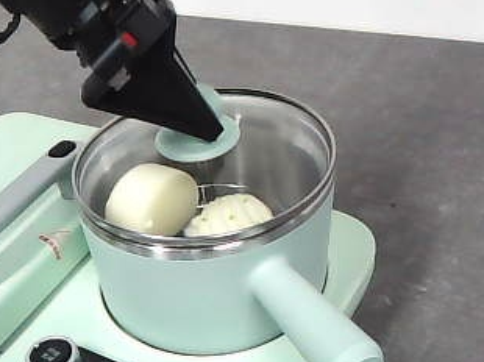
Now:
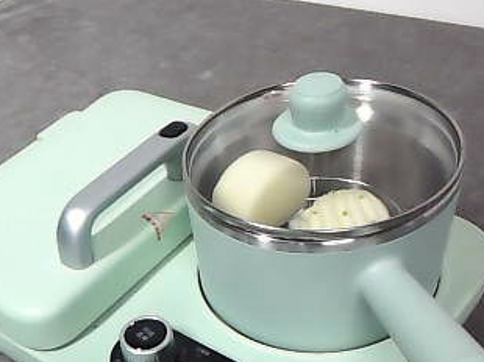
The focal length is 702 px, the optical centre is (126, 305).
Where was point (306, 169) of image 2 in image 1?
[193, 178]
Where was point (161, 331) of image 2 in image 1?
[66, 350]
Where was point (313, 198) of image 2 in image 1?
[202, 206]
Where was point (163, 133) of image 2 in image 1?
[52, 153]
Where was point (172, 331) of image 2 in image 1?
[77, 348]
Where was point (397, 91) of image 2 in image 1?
[270, 97]
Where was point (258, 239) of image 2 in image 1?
[151, 250]
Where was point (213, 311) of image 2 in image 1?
[117, 324]
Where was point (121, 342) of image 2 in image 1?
out of view
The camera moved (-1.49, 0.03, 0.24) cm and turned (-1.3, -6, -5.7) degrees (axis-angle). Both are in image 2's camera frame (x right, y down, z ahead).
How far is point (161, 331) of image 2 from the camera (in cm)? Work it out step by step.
Match in image 1: (66, 350)
Lens distortion: small
With the camera's turn undone = (66, 350) rotated by (1.3, 6, 5.7) degrees = (136, 331)
Disparity in x = 136 - 161 = -25 px
Pixels from centre = 136 - 126 = 10 px
Depth = (focal length × move right - pixels from centre × move ahead) / disparity = (702 × (-1.49) - 10 × 0.24) / (-25) = (-1045.98 - 2.4) / (-25) = -1048.38 / (-25) = 41.9 cm
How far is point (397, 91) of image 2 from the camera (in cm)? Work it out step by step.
Match in image 1: (270, 97)
Lens distortion: small
With the camera's turn undone = (270, 97) rotated by (1.3, 6, 5.7) degrees = (372, 93)
Disparity in x = 372 - 397 = -25 px
Pixels from centre = 372 - 126 = 246 px
Depth = (focal length × move right - pixels from centre × move ahead) / disparity = (702 × (-1.49) - 246 × 0.24) / (-25) = (-1045.98 - 59.04) / (-25) = -1105.02 / (-25) = 44.2 cm
